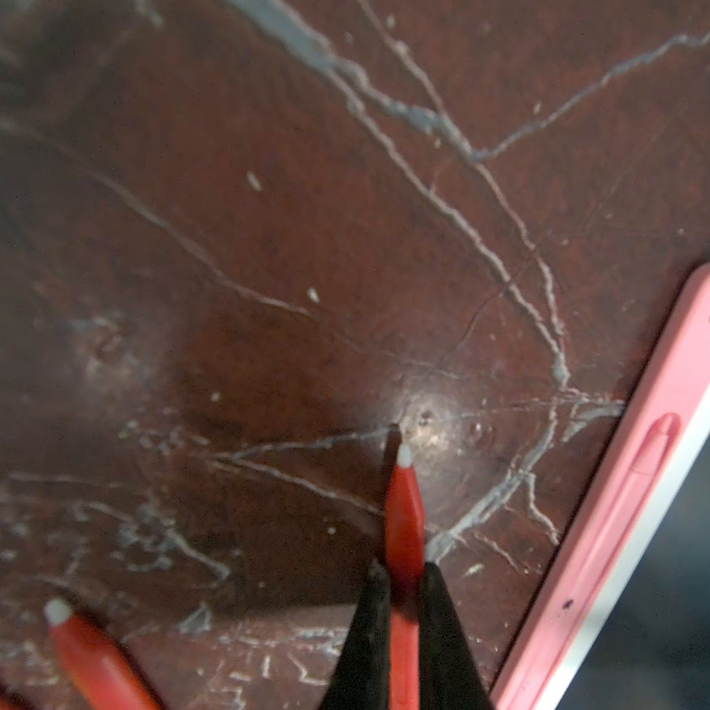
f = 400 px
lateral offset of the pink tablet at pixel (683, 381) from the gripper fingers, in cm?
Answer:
right 6.4 centimeters
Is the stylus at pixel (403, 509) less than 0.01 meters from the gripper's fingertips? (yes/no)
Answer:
no
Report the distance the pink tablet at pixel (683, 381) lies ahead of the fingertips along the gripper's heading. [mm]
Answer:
approximately 16 millimeters
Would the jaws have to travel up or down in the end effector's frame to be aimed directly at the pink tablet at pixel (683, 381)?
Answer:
up
